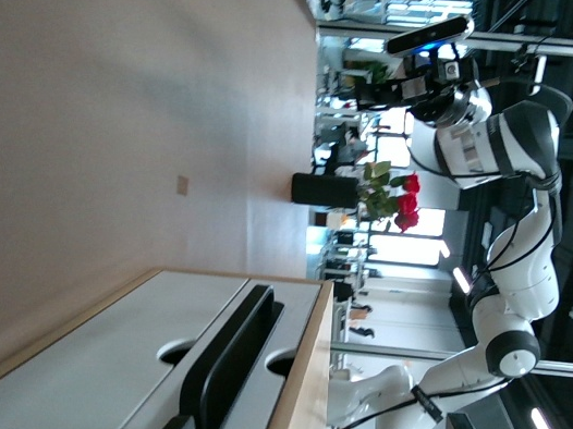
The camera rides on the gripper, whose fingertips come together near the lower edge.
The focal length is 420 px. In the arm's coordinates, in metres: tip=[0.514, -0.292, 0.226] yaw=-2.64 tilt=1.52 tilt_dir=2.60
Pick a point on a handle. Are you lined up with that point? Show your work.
Handle: pixel (232, 356)
Where the gripper would land if it went straight down: left of the picture
Error right in the picture ≈ 0.042 m
Error up in the picture ≈ -0.097 m
Picture right, in the arm's axes = (cos(yaw), sin(yaw)) = (cos(-2.64), sin(-2.64)) = (-0.877, -0.481)
Picture up, in the arm's axes = (-sin(yaw), cos(yaw)) = (0.481, -0.877)
Move = error right × picture right + error up × picture up = 0.042 × (-0.877, -0.481) + (-0.097) × (0.481, -0.877) = (-0.083, 0.065) m
Target = tip + move = (0.514, -0.292) + (-0.083, 0.065) = (0.431, -0.227) m
Distance to move = √((-0.083)² + 0.065²) = 0.105 m
Lined up (within 0.02 m)? 0.105 ≥ 0.02, so no
